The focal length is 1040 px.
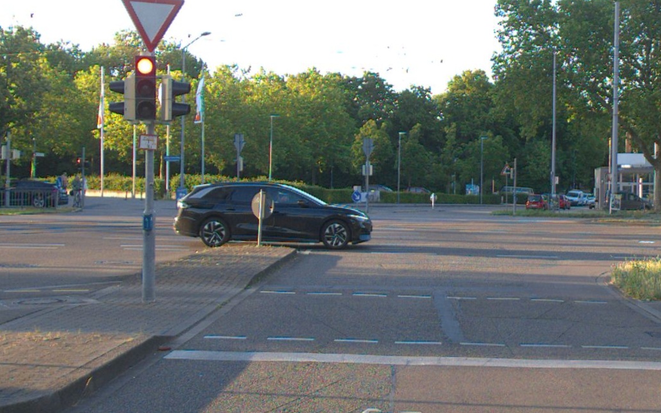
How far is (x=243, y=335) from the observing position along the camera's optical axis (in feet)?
38.4

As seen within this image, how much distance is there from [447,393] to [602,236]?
80.8 ft

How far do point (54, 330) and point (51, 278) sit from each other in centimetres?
712

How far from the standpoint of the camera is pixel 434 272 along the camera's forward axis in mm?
20132

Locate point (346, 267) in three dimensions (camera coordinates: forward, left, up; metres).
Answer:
(20.75, -0.33, -1.15)

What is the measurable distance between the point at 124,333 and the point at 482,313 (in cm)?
513

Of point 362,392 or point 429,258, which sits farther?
point 429,258

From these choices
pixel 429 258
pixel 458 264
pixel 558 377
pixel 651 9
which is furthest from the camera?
pixel 651 9

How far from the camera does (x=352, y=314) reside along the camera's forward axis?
44.5ft

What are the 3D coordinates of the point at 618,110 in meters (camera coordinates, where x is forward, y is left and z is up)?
(73.08, -20.63, 6.59)

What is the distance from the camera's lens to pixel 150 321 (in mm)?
12458

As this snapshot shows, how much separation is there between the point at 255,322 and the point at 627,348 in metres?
4.42

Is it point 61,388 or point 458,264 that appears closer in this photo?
point 61,388

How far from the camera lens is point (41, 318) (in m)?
12.8

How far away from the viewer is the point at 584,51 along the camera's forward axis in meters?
62.8

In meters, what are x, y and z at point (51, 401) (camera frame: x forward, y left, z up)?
(7.43, 1.89, -1.27)

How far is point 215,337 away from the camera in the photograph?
448 inches

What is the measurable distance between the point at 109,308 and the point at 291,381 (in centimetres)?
562

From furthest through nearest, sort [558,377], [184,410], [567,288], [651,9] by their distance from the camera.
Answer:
[651,9] > [567,288] > [558,377] > [184,410]

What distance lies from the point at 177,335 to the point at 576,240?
20984 millimetres

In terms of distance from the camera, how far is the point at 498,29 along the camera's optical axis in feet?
226

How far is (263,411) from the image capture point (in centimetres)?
762

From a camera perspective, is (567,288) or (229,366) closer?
(229,366)
